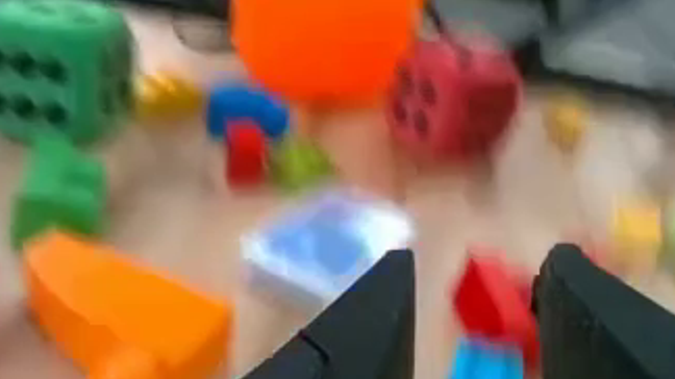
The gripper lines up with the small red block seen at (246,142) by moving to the left.
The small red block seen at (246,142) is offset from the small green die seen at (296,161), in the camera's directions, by 2.9 centimetres left, 1.2 centimetres up and 1.6 centimetres back.
